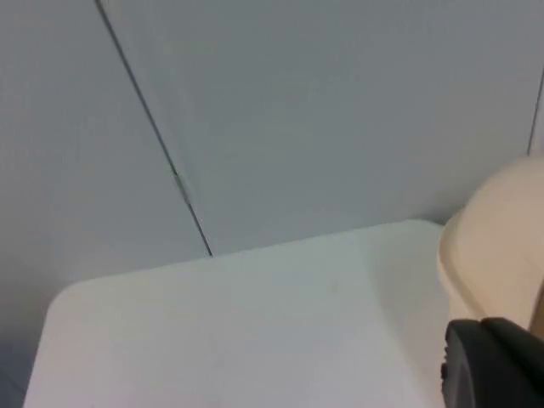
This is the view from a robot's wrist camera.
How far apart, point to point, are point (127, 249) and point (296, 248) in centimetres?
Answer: 21 centimeters.
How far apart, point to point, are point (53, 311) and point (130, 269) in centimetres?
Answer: 11 centimeters.
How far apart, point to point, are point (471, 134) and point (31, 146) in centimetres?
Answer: 47 centimeters.
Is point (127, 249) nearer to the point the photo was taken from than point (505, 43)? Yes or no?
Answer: No.
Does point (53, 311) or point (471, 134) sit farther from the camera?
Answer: Point (53, 311).
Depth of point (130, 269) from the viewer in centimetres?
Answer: 69 centimeters.
